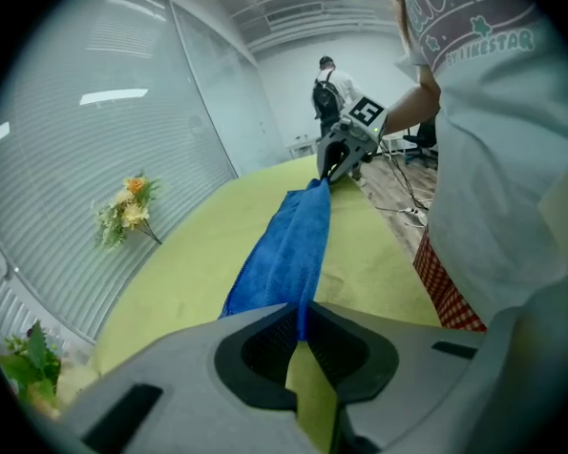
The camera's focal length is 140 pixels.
Please estimate how far the surface at (182, 303) lies from the surface at (369, 245). Use meters. Answer: 0.264 m
camera-to-surface at (227, 253) minus camera-to-surface at (182, 303)? Use meters. Answer: 0.062 m
Need depth of the surface at (408, 134) from the camera. Use meters. Answer: 2.136 m
From this vantage point, how far off is the surface at (246, 113)? Use meters. Answer: 1.256 m
